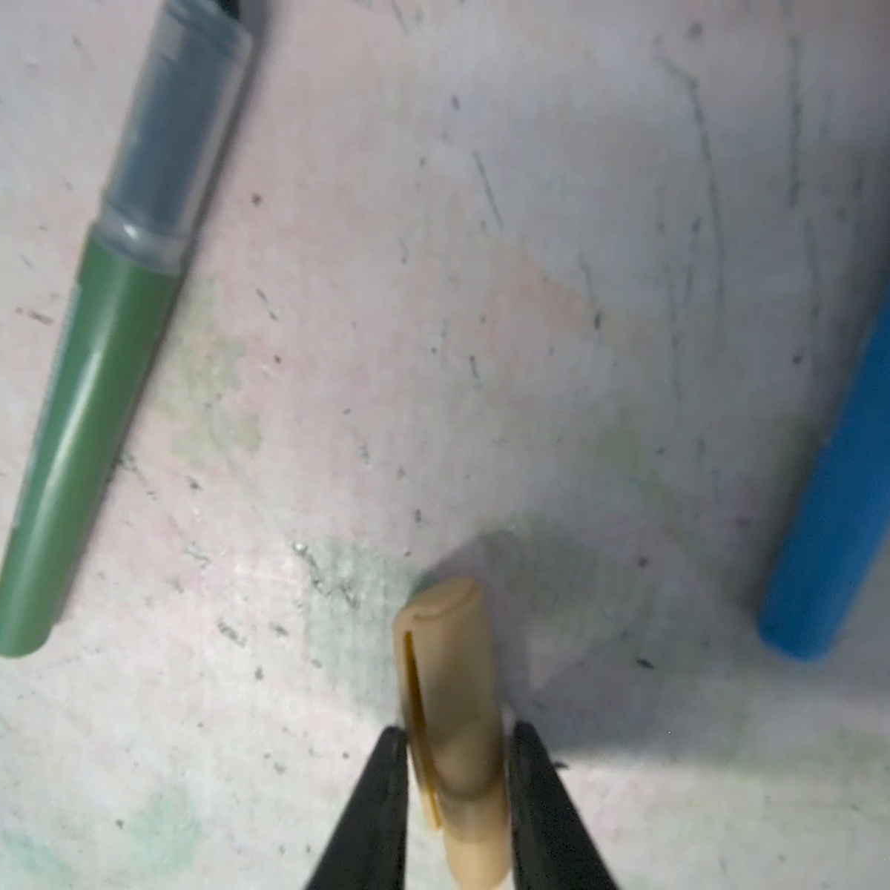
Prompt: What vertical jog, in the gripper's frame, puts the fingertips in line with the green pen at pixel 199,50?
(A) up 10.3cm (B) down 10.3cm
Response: (A)

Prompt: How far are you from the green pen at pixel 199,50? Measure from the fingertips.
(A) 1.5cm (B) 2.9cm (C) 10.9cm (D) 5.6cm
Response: (C)

